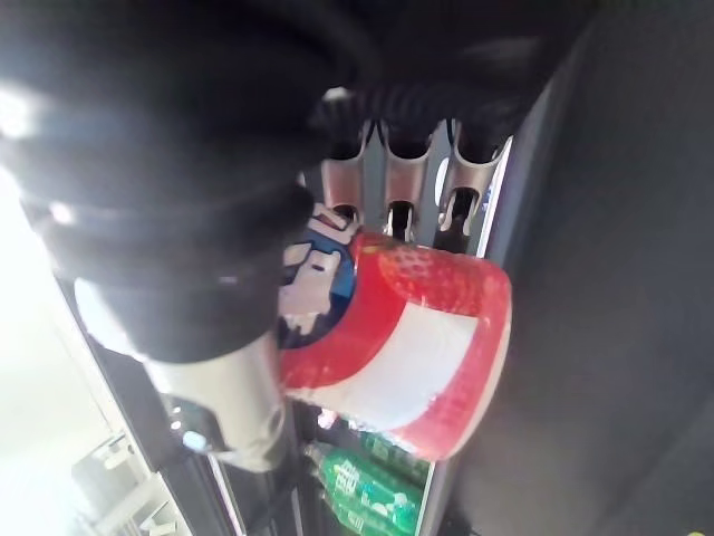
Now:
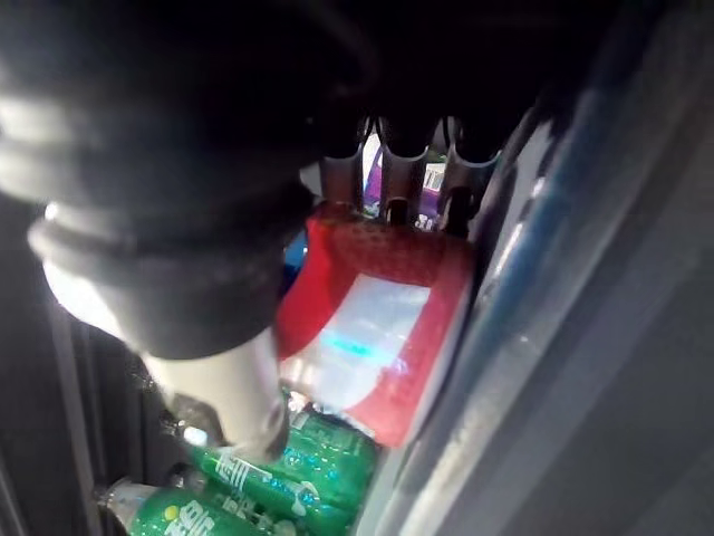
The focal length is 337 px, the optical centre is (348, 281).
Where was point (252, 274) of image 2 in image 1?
on the gripper
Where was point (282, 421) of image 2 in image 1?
on the gripper
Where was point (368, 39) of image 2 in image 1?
on the gripper
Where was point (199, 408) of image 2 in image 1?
on the gripper
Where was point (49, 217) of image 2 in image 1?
on the gripper
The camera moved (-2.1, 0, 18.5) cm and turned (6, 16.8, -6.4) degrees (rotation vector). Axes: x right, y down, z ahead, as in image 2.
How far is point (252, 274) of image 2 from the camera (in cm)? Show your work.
Match in image 1: it moves with the camera, so can't triangulate
Depth by eye ~ 6.0 cm
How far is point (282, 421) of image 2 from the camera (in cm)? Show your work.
Match in image 1: it moves with the camera, so can't triangulate
Depth by eye ~ 9.6 cm
